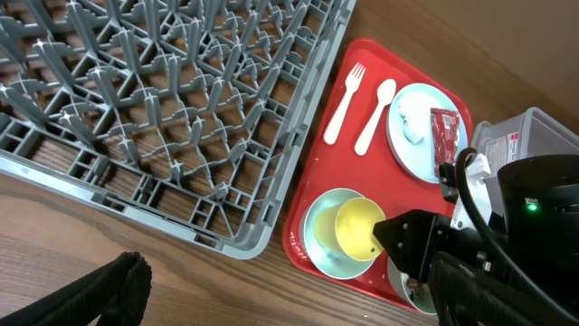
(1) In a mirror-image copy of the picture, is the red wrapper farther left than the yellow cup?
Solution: Yes
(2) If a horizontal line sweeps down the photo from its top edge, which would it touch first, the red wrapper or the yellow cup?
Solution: The red wrapper
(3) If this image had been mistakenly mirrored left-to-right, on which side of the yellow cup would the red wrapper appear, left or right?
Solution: Left
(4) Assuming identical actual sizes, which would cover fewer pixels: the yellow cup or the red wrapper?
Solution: The red wrapper
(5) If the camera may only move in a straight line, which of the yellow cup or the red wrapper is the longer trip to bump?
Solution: The red wrapper
